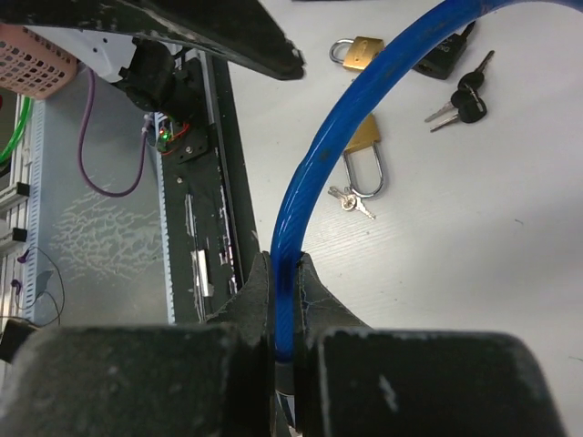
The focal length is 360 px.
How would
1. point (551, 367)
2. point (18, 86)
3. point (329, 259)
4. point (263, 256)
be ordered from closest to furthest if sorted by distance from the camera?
point (263, 256), point (551, 367), point (329, 259), point (18, 86)

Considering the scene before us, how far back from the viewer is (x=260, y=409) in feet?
0.18

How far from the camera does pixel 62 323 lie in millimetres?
637

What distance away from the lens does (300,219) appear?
128mm

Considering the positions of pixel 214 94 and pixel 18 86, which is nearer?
pixel 214 94

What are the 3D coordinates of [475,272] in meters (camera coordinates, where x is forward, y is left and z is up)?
(0.375, -0.196, -0.056)

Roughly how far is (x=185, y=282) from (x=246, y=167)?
196mm

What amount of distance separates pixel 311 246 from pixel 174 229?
239 mm

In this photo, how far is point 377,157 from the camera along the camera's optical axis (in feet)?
1.46

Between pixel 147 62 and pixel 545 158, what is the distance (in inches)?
19.87

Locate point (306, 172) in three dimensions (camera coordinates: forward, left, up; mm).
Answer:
(123, -5, 16)

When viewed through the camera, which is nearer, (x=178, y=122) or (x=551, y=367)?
(x=551, y=367)

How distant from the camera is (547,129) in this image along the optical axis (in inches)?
14.80

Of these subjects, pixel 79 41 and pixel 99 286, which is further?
pixel 99 286

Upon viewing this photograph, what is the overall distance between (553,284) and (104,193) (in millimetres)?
695

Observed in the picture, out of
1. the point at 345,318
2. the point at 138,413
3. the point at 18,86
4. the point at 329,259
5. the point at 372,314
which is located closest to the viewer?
the point at 138,413

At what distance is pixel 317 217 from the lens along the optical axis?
47.1 centimetres

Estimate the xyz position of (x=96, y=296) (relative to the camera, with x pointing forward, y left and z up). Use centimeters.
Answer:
(61.6, 34.1, -13.4)

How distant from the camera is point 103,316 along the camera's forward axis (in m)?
0.60

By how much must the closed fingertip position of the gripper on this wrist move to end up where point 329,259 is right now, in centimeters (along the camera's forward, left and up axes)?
(30.0, -5.0, -3.3)

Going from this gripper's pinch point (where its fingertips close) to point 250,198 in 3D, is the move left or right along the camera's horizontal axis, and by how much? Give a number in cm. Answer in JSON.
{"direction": "left", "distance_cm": 5.8}

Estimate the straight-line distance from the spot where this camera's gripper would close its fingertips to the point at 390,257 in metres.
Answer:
0.29

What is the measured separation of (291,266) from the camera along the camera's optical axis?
5.01 inches

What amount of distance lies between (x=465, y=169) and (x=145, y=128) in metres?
0.54

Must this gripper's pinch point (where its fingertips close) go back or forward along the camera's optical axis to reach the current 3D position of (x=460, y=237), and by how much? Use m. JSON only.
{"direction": "forward", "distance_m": 0.240}

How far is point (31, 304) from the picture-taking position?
688 mm

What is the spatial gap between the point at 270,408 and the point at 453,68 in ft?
1.56
